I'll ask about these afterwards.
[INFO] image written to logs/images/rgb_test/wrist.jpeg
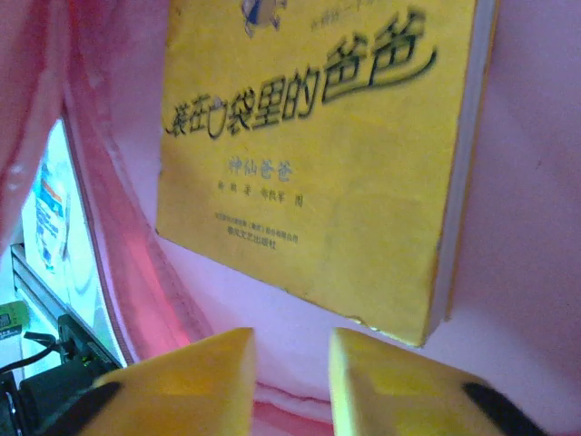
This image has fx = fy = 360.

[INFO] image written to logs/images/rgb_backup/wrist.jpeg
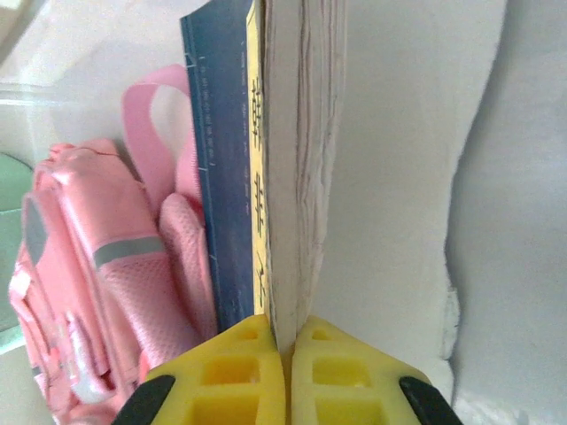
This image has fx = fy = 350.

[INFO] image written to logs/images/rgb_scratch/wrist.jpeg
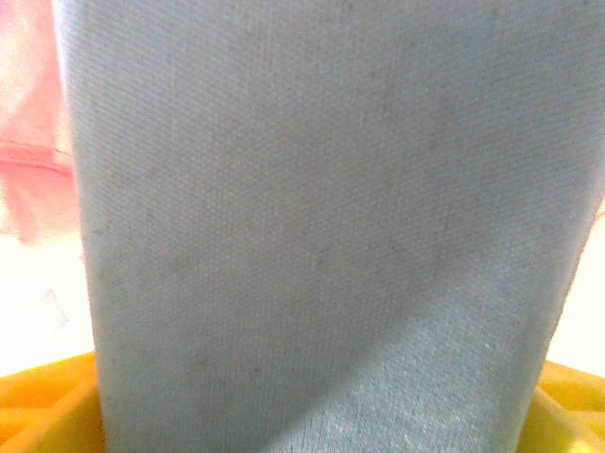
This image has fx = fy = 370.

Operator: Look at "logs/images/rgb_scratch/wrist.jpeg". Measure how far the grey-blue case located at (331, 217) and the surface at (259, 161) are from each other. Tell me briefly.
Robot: Looks like 0.5 inches.
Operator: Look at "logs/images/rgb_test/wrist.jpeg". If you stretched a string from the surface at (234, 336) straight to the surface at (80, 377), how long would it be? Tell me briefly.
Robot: My estimate is 13.9 inches.
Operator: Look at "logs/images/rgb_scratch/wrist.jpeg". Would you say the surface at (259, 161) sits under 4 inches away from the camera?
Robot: yes
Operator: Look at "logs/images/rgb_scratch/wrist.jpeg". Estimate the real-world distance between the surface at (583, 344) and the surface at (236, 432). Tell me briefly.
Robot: It comes to 5.5 inches.
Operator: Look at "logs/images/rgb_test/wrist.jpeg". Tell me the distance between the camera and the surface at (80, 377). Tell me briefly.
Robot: The camera is 13.8 inches from the surface at (80, 377).
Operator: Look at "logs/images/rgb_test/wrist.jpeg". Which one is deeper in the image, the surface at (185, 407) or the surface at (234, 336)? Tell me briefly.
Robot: Farther: the surface at (234, 336)
